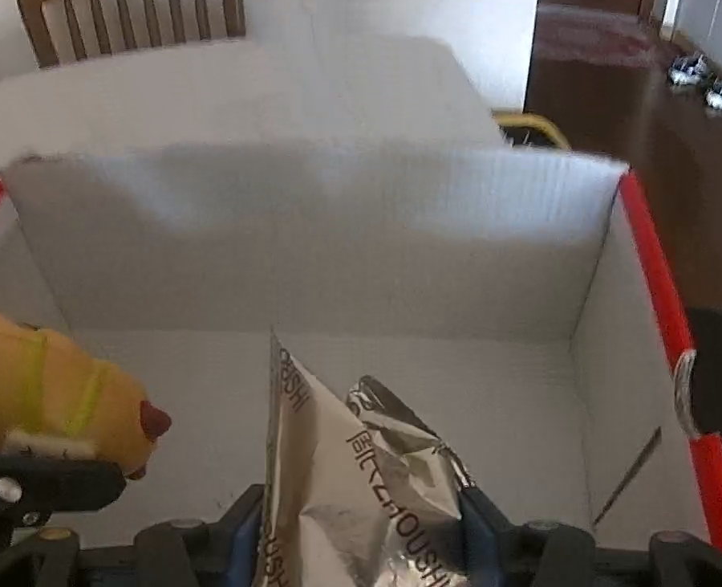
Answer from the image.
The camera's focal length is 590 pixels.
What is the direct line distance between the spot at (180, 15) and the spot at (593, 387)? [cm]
around 115.5 cm
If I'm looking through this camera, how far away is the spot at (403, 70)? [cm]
around 50.7 cm
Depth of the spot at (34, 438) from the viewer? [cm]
around 13.5 cm
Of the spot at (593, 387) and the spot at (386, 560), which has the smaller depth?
the spot at (386, 560)
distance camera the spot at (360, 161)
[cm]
around 22.7 cm
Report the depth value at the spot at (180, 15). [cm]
around 109.8 cm
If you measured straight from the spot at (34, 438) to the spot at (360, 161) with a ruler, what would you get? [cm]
around 15.2 cm
